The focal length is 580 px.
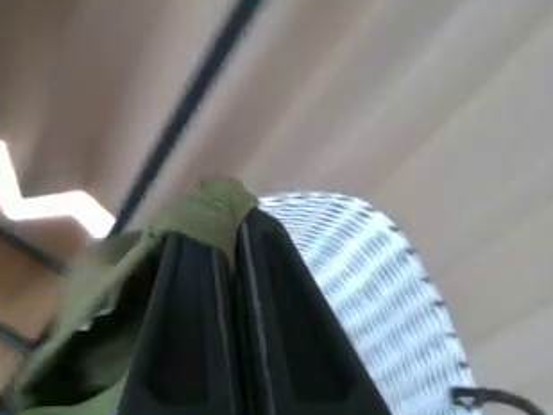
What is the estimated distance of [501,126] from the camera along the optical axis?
776mm

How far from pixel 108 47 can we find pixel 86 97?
9.2 centimetres

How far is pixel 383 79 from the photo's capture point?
0.754 metres

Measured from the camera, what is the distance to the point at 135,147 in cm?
89.9

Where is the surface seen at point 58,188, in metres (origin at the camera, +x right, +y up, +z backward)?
(-0.380, 0.034, -0.971)

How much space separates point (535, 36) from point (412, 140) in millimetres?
182

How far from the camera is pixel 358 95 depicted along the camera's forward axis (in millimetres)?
774

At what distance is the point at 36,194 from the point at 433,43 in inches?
25.55

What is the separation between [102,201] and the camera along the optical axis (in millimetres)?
993

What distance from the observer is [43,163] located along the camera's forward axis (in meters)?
0.935

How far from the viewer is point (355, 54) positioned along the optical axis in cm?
73.5

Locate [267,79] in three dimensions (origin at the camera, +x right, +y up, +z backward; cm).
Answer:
(-1.5, 16.6, -77.5)

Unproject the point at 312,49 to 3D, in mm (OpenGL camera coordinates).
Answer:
(40, 193, -739)

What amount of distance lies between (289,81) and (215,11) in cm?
12.8

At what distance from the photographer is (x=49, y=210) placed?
93.6 cm

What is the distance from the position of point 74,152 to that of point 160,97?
0.644ft

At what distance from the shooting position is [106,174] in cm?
95.0

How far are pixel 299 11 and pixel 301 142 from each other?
15.2 centimetres
